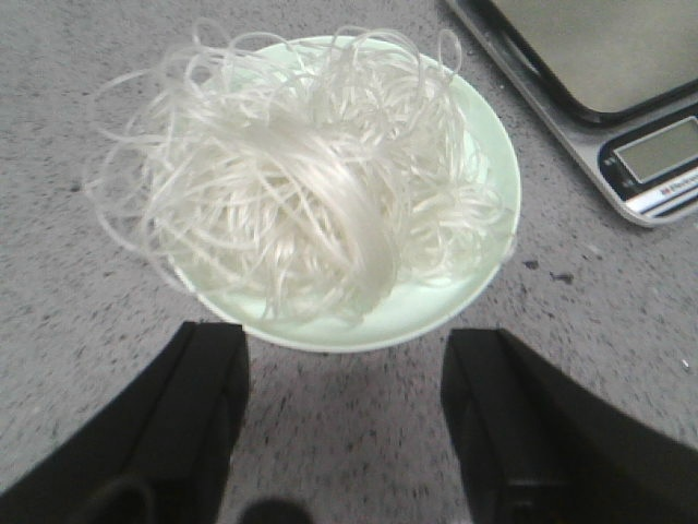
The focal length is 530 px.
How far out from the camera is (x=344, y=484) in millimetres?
224

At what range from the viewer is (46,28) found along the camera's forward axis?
34.1cm

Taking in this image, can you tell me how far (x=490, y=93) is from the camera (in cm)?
31.9

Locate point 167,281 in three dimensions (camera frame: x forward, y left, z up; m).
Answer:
(0.262, 0.089, -0.021)

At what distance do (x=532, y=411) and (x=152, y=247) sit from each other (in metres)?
0.224

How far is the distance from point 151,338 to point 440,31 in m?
0.251

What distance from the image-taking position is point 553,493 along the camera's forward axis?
75 mm

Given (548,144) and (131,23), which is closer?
(548,144)

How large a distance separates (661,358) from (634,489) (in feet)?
0.716

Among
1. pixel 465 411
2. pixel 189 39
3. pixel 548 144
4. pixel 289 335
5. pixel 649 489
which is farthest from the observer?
pixel 189 39

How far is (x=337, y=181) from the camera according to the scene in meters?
0.203

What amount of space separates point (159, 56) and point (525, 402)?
0.314 meters

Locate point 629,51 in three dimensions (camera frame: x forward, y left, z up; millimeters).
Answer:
(290, -151, 100)

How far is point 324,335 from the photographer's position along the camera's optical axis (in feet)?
0.761

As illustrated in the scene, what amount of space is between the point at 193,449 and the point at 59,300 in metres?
0.216

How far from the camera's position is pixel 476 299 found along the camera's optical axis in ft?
0.861

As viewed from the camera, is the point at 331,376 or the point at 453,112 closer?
the point at 331,376

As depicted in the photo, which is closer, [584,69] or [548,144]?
[584,69]

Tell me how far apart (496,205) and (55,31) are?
292mm

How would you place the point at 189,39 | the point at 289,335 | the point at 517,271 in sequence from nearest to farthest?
the point at 289,335
the point at 517,271
the point at 189,39

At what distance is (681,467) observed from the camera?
0.221 feet

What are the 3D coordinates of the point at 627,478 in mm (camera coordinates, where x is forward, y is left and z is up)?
(65, -34, -29)

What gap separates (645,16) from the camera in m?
0.303
